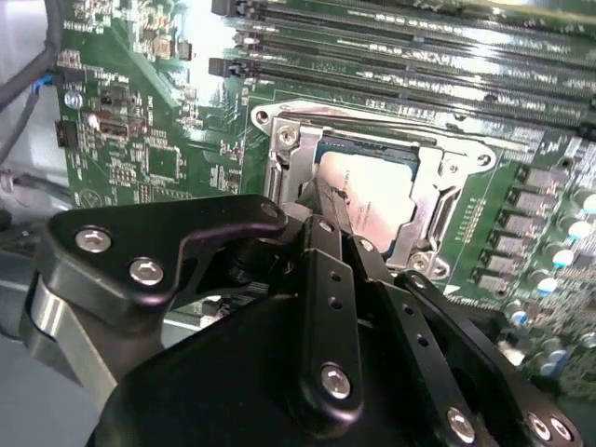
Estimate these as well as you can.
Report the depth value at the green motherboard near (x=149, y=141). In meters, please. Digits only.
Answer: 0.172
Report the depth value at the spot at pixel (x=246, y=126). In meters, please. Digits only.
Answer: 0.162
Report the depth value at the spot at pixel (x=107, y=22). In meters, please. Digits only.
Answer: 0.152
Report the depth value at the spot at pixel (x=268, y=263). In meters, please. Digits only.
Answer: 0.111
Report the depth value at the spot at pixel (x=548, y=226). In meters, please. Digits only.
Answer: 0.162
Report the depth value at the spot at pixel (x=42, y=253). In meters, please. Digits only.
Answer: 0.068
